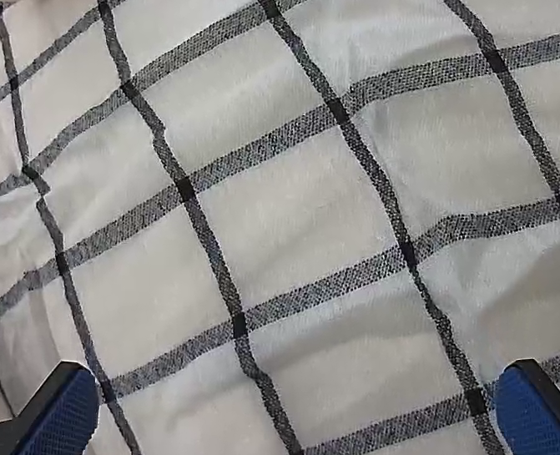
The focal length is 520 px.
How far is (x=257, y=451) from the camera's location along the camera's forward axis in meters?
0.157

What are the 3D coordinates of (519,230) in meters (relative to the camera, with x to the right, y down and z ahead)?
(0.072, 0.001, 0.144)

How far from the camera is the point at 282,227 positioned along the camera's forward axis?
16.5 cm

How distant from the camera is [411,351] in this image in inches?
5.83

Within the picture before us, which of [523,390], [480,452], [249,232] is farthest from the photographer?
[249,232]

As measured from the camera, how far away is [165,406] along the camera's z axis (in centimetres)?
16.7

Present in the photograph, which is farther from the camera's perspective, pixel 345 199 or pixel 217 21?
pixel 217 21

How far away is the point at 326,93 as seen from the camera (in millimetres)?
166

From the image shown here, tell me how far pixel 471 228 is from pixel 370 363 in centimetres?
5.1

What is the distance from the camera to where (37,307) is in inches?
7.40

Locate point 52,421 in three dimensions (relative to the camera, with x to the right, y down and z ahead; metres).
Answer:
(-0.044, 0.037, 0.086)

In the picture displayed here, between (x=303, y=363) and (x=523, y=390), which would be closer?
(x=523, y=390)

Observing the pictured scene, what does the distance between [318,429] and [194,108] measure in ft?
0.385

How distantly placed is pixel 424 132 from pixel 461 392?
81 millimetres

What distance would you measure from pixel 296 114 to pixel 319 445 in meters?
0.107

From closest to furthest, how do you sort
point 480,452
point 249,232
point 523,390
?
point 523,390, point 480,452, point 249,232

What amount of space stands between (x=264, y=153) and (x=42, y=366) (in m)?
0.120

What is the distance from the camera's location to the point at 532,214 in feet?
0.469

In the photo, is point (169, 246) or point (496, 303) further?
point (169, 246)

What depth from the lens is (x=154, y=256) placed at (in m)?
0.176

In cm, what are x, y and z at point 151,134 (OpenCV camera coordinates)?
(-4.7, -3.4, 18.4)

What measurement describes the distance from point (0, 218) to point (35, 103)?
52 millimetres

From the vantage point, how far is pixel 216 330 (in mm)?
166
